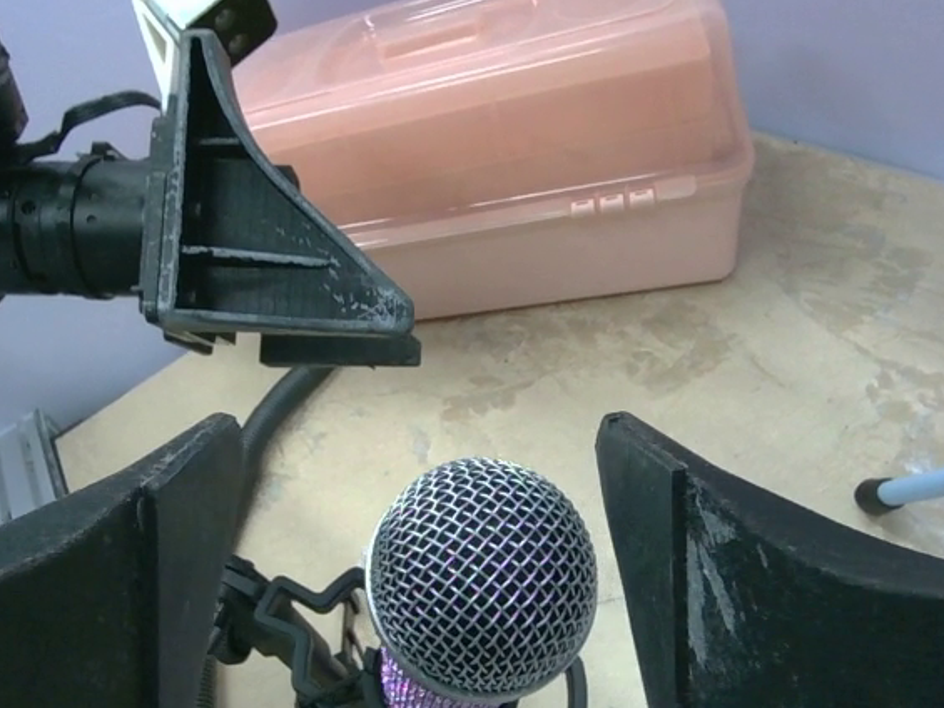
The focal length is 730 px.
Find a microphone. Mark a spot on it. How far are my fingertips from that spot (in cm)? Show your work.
Where the fingertips would meet: pixel (420, 426), depth ≈ 15.0 cm
Microphone: pixel (480, 556), depth ≈ 14.1 cm
Ahead = object depth − fingertip depth = 14.1 − 15.0 = -0.9 cm
Right of the fingertips ≈ 1.2 cm
Down from the fingertips ≈ 2.5 cm
Distance = √(ahead² + right² + down²) = √((-0.9)² + 1.2² + 2.5²) = 2.9 cm
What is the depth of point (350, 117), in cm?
50.3
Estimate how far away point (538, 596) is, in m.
0.141
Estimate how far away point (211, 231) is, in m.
0.246
